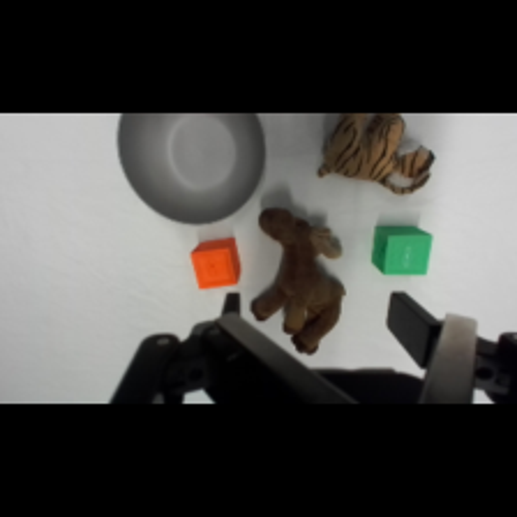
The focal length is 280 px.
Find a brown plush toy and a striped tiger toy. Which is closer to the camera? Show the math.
Brown plush toy: at (310, 301), depth ≈ 37.9 cm
Striped tiger toy: at (358, 148), depth ≈ 31.8 cm
Compare the depths: 31.8 < 37.9
Answer: striped tiger toy
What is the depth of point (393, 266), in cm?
37.0
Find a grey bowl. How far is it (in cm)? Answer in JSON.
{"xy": [188, 167], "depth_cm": 38.8}
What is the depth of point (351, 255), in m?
0.419
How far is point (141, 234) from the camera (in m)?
0.426
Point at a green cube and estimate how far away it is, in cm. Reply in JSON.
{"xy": [398, 250], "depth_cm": 36.2}
